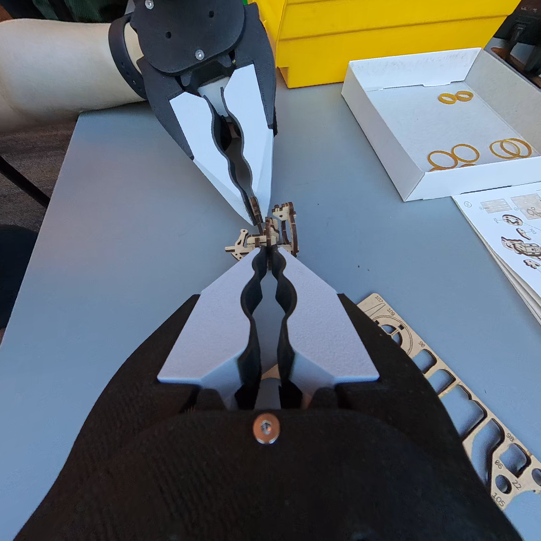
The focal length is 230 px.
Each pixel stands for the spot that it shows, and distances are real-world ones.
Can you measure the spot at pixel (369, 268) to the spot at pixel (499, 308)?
about 9.6cm
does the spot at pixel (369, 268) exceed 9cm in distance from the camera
yes
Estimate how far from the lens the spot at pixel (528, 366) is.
about 15.1cm
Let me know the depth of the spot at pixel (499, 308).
about 16.8cm
